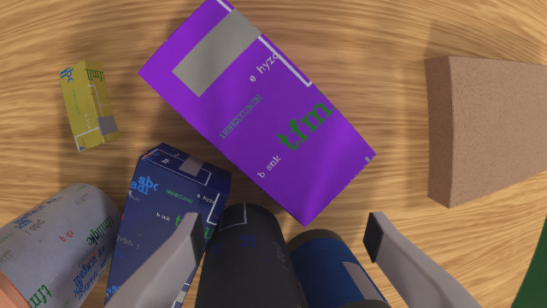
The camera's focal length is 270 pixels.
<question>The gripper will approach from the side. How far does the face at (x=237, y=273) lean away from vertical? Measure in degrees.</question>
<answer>0</answer>
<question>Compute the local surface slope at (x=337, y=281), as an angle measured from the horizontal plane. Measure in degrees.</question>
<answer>90</answer>
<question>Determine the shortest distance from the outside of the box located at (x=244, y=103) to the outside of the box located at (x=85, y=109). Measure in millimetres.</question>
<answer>39</answer>
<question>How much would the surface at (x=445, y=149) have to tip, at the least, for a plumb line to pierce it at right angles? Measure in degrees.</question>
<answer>90</answer>
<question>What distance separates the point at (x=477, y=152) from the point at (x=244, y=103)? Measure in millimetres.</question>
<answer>184</answer>
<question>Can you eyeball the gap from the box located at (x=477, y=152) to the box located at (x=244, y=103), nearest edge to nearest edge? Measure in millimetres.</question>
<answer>70</answer>
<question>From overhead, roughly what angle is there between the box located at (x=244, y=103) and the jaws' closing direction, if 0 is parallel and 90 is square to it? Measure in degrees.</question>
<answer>44</answer>
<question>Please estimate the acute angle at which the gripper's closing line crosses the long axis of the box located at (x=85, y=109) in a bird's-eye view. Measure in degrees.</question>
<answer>75</answer>
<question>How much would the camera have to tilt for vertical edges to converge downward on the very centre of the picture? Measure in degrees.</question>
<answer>13</answer>
